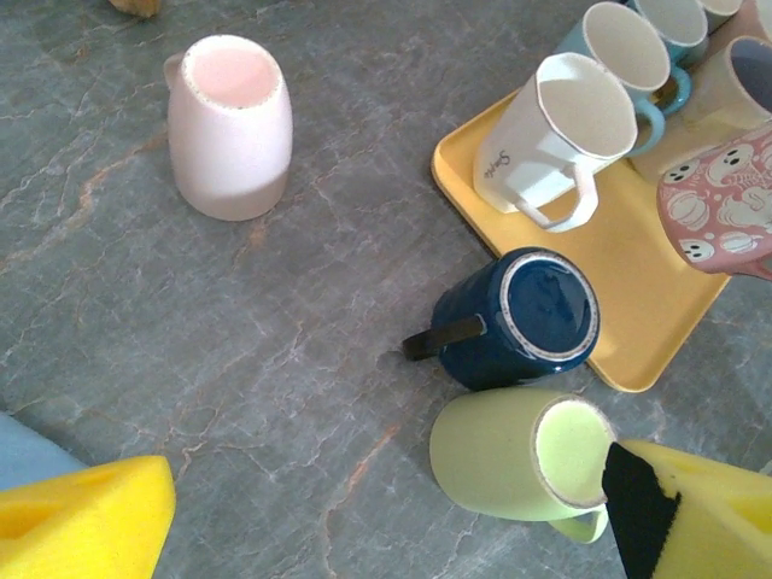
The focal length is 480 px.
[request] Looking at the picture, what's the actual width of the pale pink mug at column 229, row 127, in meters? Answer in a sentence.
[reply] The real width of the pale pink mug at column 229, row 127 is roughly 0.074 m.
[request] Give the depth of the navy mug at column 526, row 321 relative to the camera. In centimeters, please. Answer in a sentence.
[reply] Looking through the camera, the navy mug at column 526, row 321 is about 28.7 cm away.
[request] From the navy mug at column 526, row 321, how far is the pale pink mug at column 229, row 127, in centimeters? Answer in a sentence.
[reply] The vector from the navy mug at column 526, row 321 to the pale pink mug at column 229, row 127 has a length of 20.4 cm.
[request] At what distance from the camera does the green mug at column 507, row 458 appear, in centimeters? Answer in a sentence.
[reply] The green mug at column 507, row 458 lies at roughly 25.3 cm from the camera.
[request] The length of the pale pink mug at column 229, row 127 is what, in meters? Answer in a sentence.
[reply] Along its longest axis, the pale pink mug at column 229, row 127 measures 0.118 m.
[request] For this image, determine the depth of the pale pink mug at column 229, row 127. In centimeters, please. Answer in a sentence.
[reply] The camera is separated from the pale pink mug at column 229, row 127 by 25.7 cm.
